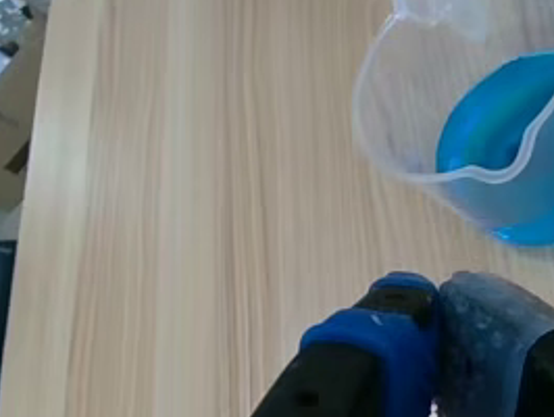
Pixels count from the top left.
Q: The spot at <219, 26>: more than 80cm from the lens or not? True or false?
A: false
Q: The spot at <552, 413>: more than 5.6cm from the lens or not? True or false?
A: true
Q: The spot at <61, 105>: more than 100cm from the lens or not? True or false?
A: false
Q: The spot at <350, 363>: more than 20cm from the lens or not? True or false?
A: false
Q: The spot at <434, 40>: more than 60cm from the lens or not? True or false?
A: false
Q: The spot at <509, 99>: more than 15cm from the lens or not? True or false?
A: true
